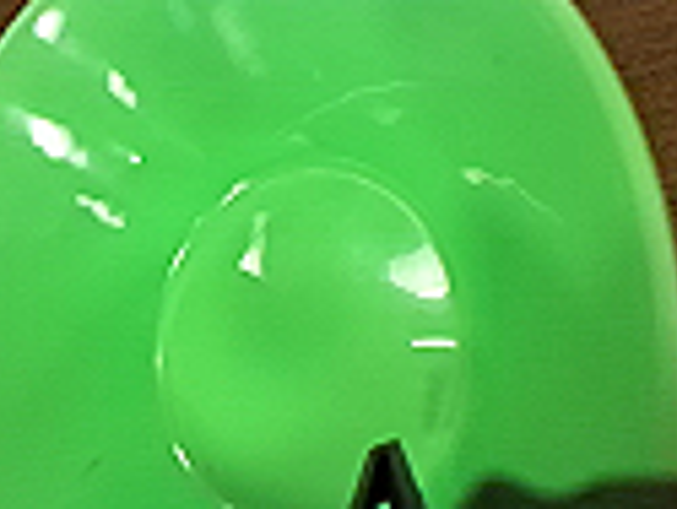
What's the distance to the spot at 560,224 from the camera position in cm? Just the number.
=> 9.0
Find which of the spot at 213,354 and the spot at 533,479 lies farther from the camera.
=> spot at 213,354
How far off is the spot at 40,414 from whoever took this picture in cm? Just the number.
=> 18.8
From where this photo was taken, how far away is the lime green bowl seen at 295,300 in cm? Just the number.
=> 18.8
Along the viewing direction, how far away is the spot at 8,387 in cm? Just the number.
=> 18.8
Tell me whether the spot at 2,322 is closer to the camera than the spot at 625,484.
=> nope
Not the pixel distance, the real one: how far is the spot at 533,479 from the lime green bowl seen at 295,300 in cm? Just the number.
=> 11.4
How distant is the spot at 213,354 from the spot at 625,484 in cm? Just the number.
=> 16.2
